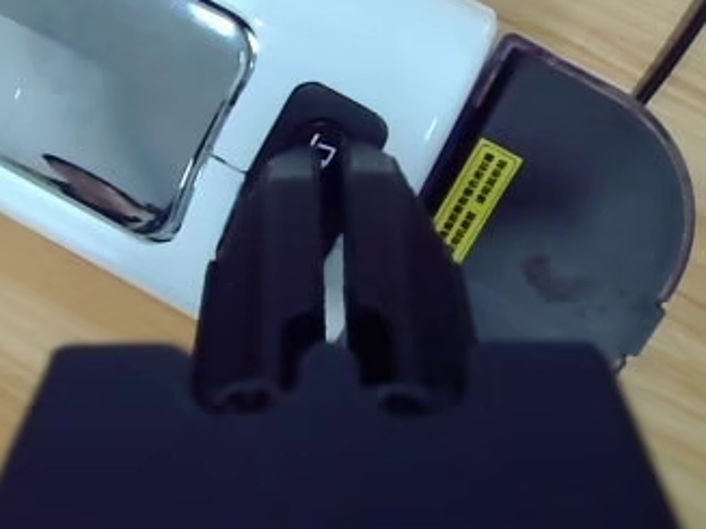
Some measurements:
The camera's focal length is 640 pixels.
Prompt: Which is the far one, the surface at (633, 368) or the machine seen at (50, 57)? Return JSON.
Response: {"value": "surface at (633, 368)"}

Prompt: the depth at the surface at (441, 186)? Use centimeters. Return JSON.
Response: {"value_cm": 17.2}

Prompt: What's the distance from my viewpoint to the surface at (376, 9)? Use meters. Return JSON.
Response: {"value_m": 0.127}

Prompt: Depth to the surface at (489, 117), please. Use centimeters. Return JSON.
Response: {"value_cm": 16.6}

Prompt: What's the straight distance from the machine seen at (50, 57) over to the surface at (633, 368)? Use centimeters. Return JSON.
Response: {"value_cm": 32.5}

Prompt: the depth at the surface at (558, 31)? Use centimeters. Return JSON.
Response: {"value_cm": 31.2}

